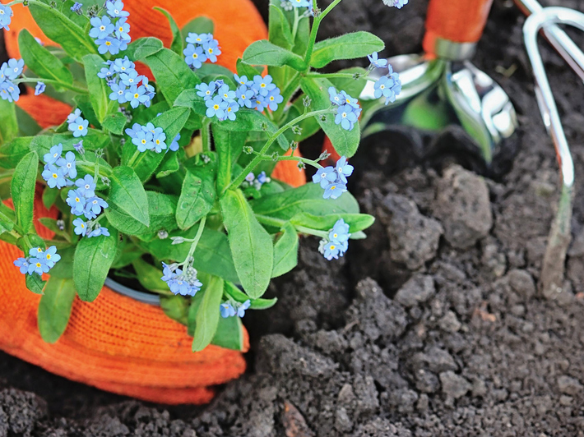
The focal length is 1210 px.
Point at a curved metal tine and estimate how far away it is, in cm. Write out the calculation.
Pixel: (563, 165)
Edges: (539, 12), (559, 292)
Apparent size = sqrt((559 - 539)^2 + (292 - 12)^2) = 281 px
Real size: about 13.8 cm
Distance from the camera = focal length * real size / apparent size = 1210 * 13.8 / 281 = 59.4 cm
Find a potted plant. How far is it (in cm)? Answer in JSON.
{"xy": [158, 149], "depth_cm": 47.0}
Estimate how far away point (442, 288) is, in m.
0.608
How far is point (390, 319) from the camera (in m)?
0.592
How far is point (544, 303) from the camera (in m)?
0.607
